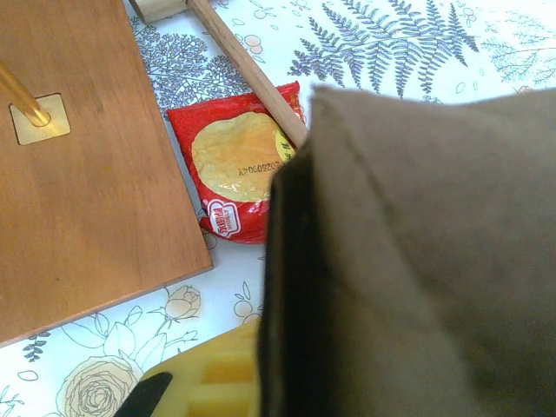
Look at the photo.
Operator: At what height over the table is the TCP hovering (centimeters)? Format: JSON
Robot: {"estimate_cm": 9.5}
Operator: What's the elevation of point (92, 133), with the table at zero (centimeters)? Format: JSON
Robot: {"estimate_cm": 1.8}
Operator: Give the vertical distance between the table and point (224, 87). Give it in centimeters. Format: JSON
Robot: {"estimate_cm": 0.0}
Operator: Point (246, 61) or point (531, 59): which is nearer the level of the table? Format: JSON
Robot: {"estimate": "point (531, 59)"}
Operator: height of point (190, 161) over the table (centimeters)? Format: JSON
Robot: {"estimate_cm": 1.8}
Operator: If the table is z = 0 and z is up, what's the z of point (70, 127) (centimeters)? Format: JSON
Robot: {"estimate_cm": 1.8}
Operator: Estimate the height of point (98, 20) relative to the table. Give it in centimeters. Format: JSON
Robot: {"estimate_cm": 1.9}
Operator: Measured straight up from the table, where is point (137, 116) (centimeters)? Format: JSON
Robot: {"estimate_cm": 1.8}
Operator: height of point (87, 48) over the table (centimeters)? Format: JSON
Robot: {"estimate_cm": 1.9}
